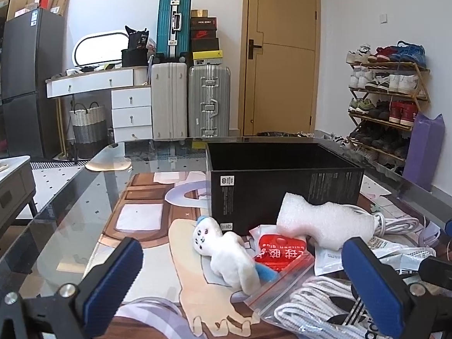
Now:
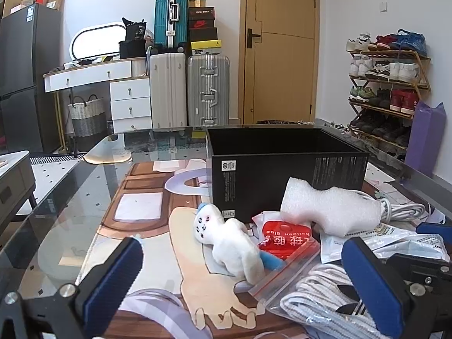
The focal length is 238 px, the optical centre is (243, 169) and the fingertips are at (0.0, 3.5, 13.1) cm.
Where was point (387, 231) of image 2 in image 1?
[380, 245]
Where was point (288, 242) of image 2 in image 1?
[283, 255]
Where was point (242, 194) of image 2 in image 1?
[240, 208]
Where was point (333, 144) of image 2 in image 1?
[329, 159]
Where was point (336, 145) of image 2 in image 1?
[333, 160]
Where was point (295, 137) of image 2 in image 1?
[292, 152]
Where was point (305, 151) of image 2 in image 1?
[302, 167]
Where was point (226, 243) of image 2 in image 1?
[223, 255]
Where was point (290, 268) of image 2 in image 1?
[285, 280]
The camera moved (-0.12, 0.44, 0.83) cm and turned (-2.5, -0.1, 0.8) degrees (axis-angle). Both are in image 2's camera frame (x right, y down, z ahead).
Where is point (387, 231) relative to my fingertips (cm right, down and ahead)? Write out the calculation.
Same point in image 1: (380, 245)
Lens distortion: too large to triangulate
Depth by eye ≈ 17.8 cm
Right of the camera ≈ 12.9 cm
Down from the camera ≈ 5.5 cm
Offset = (right, down, depth) - fingertips = (12.9, 5.5, 17.8) - (0.0, 3.5, 13.1) = (12.9, 2.0, 4.7) cm
If I closed now, would that point be between the fingertips? no
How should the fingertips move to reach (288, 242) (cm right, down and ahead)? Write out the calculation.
Same point in image 1: (283, 255)
Lens distortion: small
With the camera's turn undone = (283, 255) rotated by (2.5, 0.1, -0.8) degrees = (284, 243)
Shift in x = 284 - 288 = -4 px, too small to triangulate
Depth by eye ≈ 18.7 cm
Right of the camera ≈ 3.7 cm
Down from the camera ≈ 6.0 cm
Offset = (right, down, depth) - fingertips = (3.7, 6.0, 18.7) - (0.0, 3.5, 13.1) = (3.7, 2.5, 5.6) cm
If I closed now, would that point be between the fingertips? no
